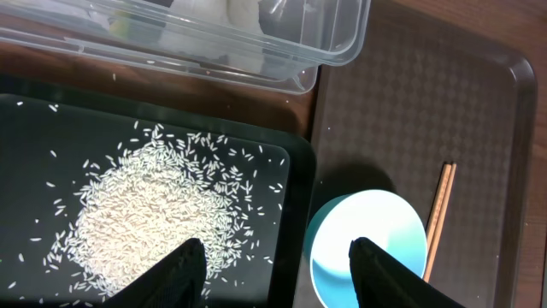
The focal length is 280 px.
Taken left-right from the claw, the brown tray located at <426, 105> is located 0.18 m to the right.
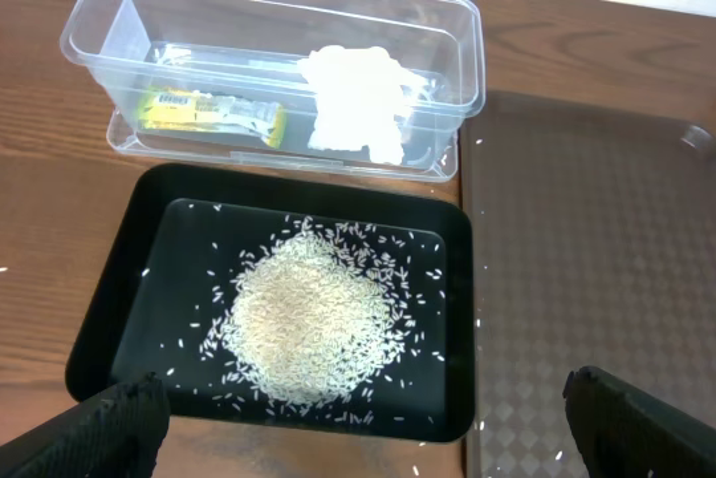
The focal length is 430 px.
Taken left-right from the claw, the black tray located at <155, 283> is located 0.17 m to the left.
